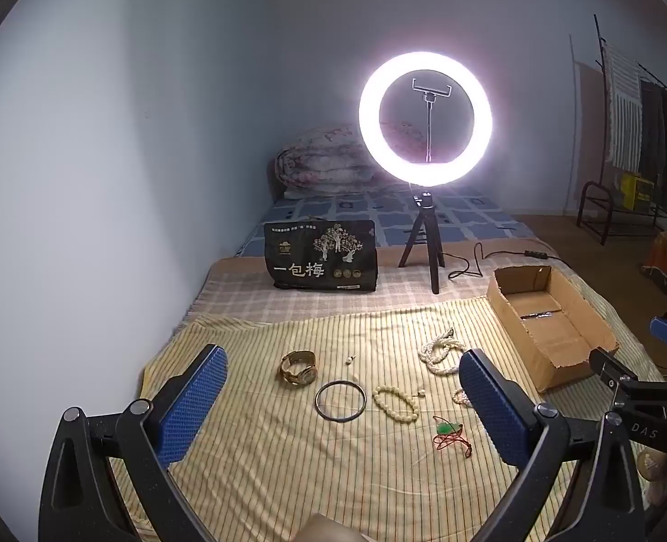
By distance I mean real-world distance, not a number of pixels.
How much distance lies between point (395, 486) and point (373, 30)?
1944 mm

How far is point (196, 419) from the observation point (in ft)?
0.258

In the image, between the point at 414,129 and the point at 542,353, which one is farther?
the point at 414,129

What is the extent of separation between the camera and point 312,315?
1.741 feet

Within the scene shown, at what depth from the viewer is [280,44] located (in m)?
1.275

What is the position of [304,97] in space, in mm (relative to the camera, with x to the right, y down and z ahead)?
(-184, -1046, 1463)

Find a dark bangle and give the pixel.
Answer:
(340,400)

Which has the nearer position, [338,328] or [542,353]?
[542,353]

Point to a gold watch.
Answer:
(299, 368)

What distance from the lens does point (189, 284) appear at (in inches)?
23.58

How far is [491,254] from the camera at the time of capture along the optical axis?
65.7cm

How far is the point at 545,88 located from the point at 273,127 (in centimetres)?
191.9

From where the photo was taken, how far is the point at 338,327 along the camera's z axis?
49.3 cm

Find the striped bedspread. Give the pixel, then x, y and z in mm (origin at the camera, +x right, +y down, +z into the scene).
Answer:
(294, 473), at (-48, 243, 271)

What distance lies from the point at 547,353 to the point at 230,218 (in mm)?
890

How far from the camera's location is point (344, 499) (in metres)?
0.237

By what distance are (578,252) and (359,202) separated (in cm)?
141.0

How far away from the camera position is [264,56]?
1124mm

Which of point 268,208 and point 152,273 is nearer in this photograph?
point 152,273

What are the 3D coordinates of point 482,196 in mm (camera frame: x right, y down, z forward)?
(707, -353, 1164)
